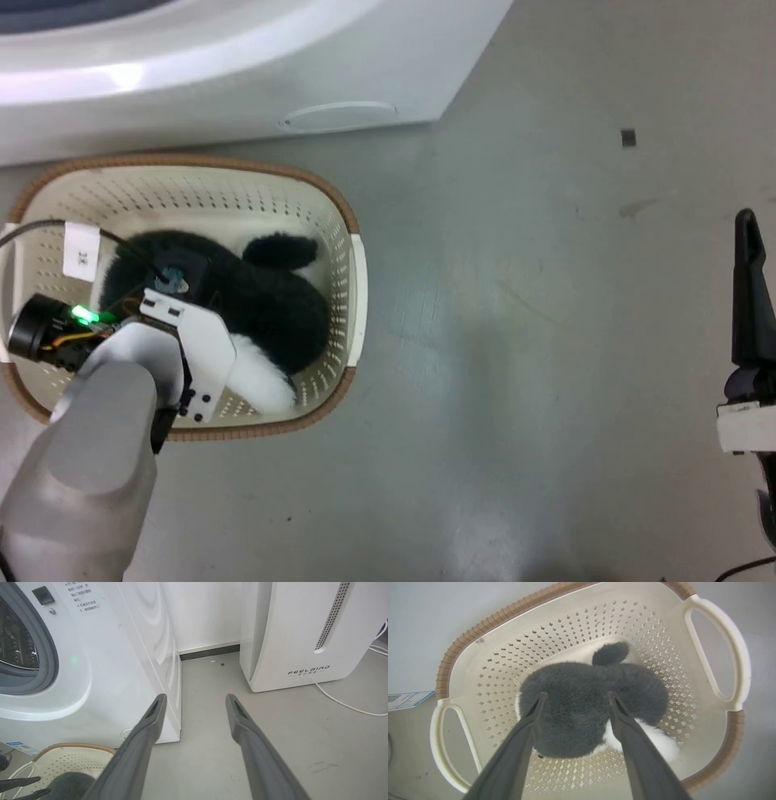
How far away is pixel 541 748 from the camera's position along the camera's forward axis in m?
0.193

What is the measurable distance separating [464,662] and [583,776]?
21.7 cm

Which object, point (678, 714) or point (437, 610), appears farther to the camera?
point (678, 714)

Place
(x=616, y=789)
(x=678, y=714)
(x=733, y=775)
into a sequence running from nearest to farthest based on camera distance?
(x=616, y=789) → (x=678, y=714) → (x=733, y=775)

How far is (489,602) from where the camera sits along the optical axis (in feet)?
0.570

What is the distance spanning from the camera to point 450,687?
173mm

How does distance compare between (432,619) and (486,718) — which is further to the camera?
(486,718)

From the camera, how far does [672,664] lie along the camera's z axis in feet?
0.643

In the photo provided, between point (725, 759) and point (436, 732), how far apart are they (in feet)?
0.944

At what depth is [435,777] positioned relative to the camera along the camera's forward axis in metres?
0.356

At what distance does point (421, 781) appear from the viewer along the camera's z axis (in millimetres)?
363

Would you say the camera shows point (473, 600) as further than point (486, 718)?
No

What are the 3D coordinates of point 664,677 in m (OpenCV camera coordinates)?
(0.126, -0.016, 0.219)

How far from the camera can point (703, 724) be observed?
0.523ft

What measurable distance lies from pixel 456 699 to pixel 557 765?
172mm

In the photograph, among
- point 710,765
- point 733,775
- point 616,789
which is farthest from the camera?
point 733,775

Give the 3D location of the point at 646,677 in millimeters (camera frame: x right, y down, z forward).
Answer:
(92, -15, 203)

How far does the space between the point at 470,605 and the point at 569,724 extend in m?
0.180

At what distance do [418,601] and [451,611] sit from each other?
0.031 m

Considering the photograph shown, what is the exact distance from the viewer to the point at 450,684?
17.2cm

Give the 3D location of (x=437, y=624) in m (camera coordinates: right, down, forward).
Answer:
(-0.167, -0.075, 0.165)

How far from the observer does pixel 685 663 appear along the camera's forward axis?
173 mm

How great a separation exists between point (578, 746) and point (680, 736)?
13.0 centimetres
